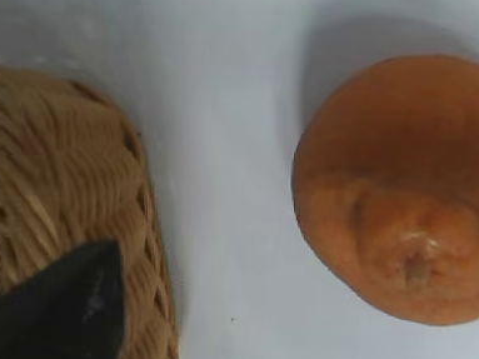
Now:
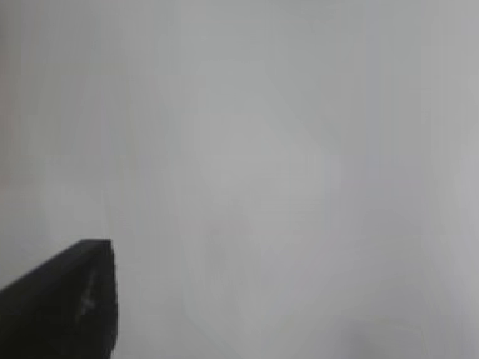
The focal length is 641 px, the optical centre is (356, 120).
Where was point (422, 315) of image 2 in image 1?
out of view
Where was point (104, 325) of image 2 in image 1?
on the gripper
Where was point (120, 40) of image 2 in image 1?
hidden
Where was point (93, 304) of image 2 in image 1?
on the gripper
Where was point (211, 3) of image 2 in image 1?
hidden
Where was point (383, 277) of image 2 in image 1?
out of view
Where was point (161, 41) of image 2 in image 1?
hidden
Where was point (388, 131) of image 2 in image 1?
out of view
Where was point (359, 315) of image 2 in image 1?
out of view
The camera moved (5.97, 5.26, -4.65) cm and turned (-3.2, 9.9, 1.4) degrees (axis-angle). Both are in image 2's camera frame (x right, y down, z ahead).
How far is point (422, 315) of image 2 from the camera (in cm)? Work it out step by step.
Match in image 1: out of view, so can't triangulate
Depth by eye ≈ 32.1 cm
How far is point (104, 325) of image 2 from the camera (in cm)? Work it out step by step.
Match in image 1: it moves with the camera, so can't triangulate
Depth by eye ≈ 11.4 cm
